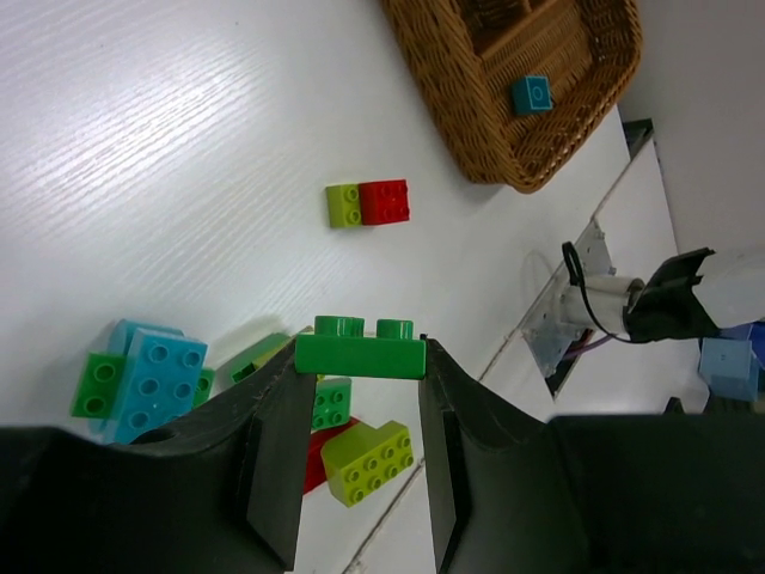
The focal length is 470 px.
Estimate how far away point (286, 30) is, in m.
0.318
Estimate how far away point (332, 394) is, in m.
0.348
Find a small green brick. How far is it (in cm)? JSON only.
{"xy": [343, 202], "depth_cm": 34.0}
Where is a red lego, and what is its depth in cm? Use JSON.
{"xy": [384, 197], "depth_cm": 33.6}
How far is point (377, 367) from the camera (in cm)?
12.1
